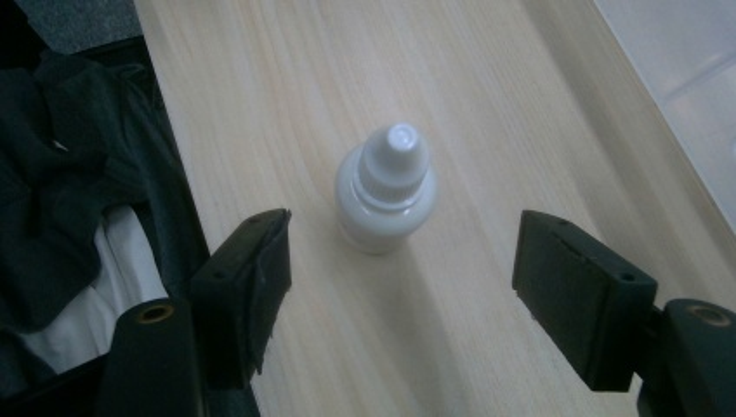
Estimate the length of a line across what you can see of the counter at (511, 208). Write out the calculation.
Real span ~ 22.6 cm
Endpoints: (197, 208), (712, 208)
Apparent span = 712 - 197 = 515 px
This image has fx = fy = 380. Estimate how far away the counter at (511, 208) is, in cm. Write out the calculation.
Distance from the camera = focal length * real span / apparent span = 380 * 22.6 / 515 = 16.7 cm
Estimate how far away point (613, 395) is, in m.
0.145
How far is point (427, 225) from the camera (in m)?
0.159
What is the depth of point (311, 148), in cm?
16.4
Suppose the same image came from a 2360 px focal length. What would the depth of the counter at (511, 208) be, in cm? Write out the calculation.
Distance from the camera = focal length * real span / apparent span = 2360 * 22.6 / 515 = 103.6 cm
